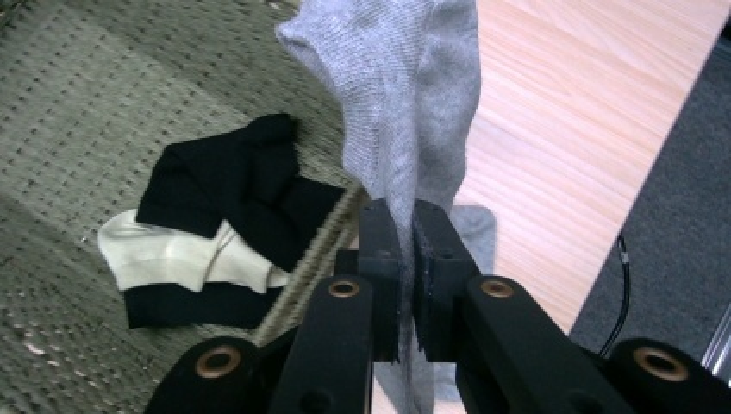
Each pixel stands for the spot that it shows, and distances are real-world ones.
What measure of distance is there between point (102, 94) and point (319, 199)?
8.71 inches

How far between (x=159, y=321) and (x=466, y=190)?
25.7 centimetres

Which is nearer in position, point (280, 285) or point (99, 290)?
point (280, 285)

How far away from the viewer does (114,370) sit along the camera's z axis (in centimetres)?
25.8

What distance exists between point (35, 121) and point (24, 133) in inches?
0.52

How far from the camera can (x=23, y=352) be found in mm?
221

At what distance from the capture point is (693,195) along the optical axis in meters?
0.966

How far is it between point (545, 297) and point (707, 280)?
0.972 m

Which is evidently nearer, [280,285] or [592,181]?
[280,285]

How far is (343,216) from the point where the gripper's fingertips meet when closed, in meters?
0.083

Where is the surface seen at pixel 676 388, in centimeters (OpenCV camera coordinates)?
(4.1, 2.4, 4.9)

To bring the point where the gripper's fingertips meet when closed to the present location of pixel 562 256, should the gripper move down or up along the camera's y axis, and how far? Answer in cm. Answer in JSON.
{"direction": "down", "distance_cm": 3.3}

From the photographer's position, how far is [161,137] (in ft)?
1.051

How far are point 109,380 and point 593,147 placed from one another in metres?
0.400

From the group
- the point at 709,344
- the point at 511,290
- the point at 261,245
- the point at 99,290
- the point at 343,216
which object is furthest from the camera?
the point at 709,344

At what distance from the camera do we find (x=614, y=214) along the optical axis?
0.302 metres

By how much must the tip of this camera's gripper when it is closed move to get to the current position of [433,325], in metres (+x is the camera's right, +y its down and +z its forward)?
(0.005, 0.017, -0.038)

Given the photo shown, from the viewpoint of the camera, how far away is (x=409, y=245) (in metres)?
0.089

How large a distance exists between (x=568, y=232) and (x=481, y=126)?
4.35 inches

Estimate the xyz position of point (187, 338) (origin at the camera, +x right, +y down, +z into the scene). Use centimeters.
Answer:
(-13.8, 10.3, 29.0)

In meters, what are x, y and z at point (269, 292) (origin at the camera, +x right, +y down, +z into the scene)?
(-0.069, 0.062, 0.272)

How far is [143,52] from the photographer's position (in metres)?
0.333

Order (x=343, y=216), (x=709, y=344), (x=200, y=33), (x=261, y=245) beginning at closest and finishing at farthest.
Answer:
1. (x=343, y=216)
2. (x=261, y=245)
3. (x=200, y=33)
4. (x=709, y=344)

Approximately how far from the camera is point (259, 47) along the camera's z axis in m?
0.328

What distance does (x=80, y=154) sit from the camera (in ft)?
1.049

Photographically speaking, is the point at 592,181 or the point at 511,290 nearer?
the point at 511,290

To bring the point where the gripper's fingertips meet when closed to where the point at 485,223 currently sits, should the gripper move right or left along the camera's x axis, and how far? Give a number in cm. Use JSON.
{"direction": "right", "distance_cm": 8.8}
